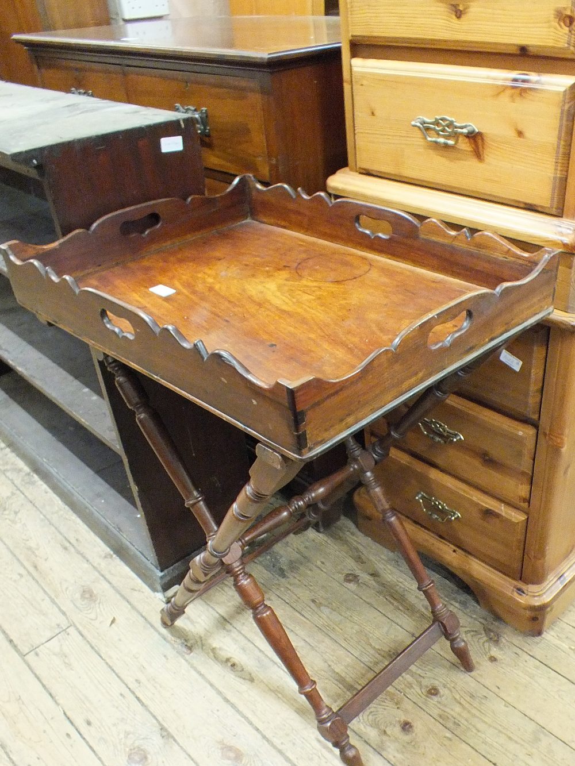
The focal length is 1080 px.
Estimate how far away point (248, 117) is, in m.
2.149
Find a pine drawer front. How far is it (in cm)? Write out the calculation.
Position in the image: (475, 446)
Edges: (390, 414), (531, 471)
Size in the image = √((531 − 390)² + (471 − 414)²) = 152 px
Actual size ≈ 29.1 cm
Depth = focal length × actual size ÷ size in the image = 1080 × 29.1 ÷ 152 = 206.8 cm
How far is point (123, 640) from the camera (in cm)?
225.5
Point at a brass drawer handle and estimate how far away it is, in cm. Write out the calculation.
Position in the image: (444, 129)
Edges: (411, 124), (478, 133)
Size in the image = √((478 − 411)² + (133 − 124)²) = 68 px
Actual size ≈ 11.2 cm
Depth = focal length × actual size ÷ size in the image = 1080 × 11.2 ÷ 68 = 177.9 cm
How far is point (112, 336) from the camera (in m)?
1.754
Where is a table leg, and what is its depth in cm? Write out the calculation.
Position in the image: (418, 570)
Edges: (365, 470), (471, 669)
Size in the image = √((471 − 365)² + (669 − 470)²) = 225 px
Actual size ≈ 42.6 cm
Depth = focal length × actual size ÷ size in the image = 1080 × 42.6 ÷ 225 = 204.5 cm
